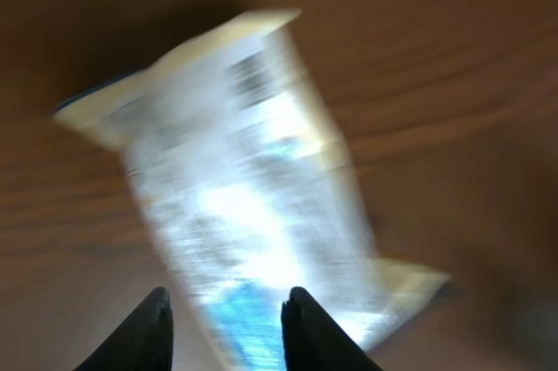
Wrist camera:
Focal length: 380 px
[request] From the wrist cam's point of view, where is the barcode located at (253, 86) relative to the gripper's aim, horizontally and vertically? In cm, please. Leave out the unit. Use signs: + is left and down.
[reply] (-1.6, -2.7)
[request] Fingertips to the packet located at (215, 123), what's the distance? In cm, please. Leave out the unit.
[reply] 11.6
[request] How much approach distance remains between the fingertips and the barcode located at (253, 86)? In cm, please. Leave out the unit.
[reply] 12.6
